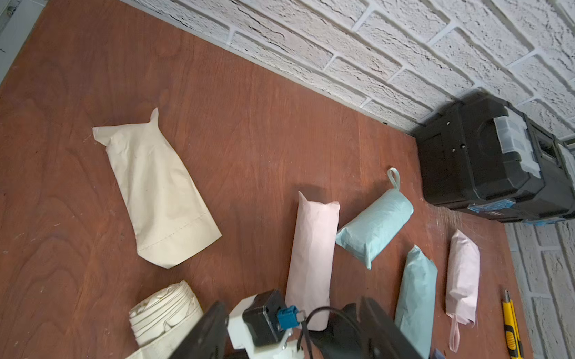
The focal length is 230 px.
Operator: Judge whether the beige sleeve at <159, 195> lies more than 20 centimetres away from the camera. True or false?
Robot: true
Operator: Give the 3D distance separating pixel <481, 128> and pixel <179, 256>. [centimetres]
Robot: 57.2
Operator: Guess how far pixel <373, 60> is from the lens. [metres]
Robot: 0.435
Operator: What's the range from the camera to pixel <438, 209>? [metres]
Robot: 0.553
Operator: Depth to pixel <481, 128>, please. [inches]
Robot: 17.6
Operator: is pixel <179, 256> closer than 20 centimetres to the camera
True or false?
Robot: false
